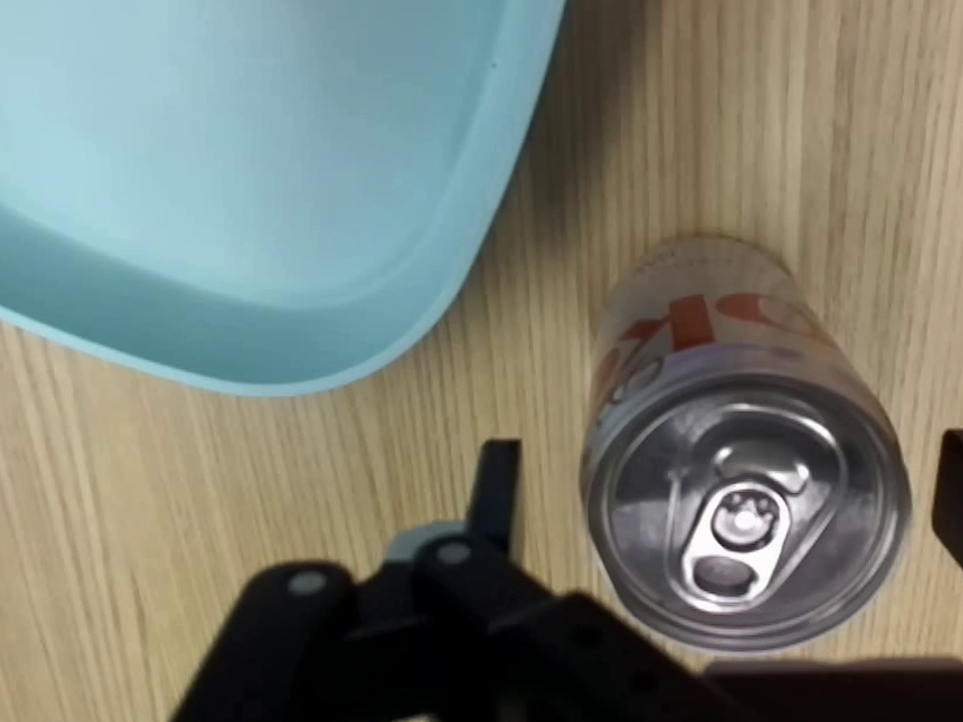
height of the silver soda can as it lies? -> about 10.3 cm
